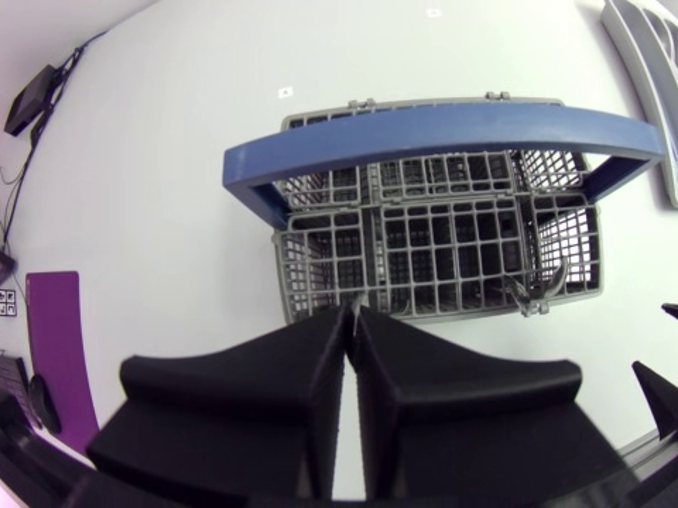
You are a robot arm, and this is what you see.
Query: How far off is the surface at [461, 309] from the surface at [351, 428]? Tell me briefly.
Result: approx 198 mm
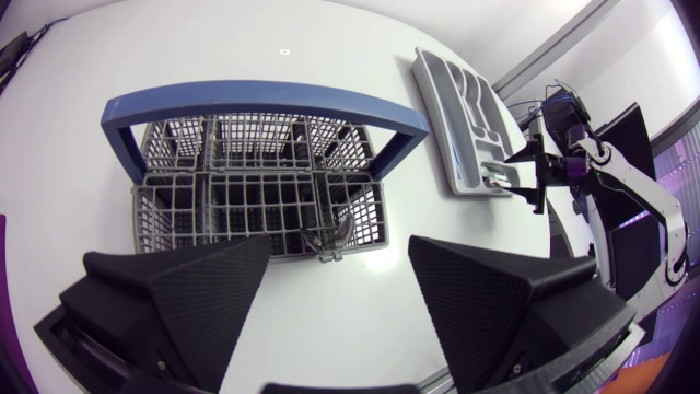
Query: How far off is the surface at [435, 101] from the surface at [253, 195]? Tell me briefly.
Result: approx 412 mm
